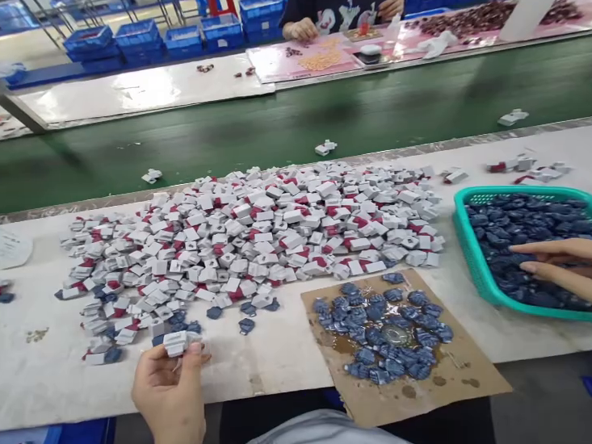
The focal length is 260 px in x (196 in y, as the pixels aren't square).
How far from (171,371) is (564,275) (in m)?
0.398

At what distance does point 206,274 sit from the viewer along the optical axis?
0.307 m

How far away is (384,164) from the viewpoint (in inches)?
18.81

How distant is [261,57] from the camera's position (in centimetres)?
87.8

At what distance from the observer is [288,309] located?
0.326 meters

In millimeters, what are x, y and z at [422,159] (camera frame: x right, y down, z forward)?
(210, -140, 487)

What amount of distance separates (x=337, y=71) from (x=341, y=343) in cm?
88.1

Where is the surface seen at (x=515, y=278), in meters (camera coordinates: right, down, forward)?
(0.238, 0.085, 0.322)

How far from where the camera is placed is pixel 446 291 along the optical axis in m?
0.348

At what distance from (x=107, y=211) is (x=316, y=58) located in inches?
33.59

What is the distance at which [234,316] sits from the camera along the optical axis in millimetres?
316

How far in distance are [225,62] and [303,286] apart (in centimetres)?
102.7

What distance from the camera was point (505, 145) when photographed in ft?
1.720

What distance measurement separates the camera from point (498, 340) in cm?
31.1

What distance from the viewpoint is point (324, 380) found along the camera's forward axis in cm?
27.4

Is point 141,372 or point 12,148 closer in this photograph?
point 141,372

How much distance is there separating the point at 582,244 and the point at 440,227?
155 mm

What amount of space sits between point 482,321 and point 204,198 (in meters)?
0.407

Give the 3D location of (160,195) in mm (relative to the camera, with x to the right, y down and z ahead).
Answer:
(-244, -64, 429)
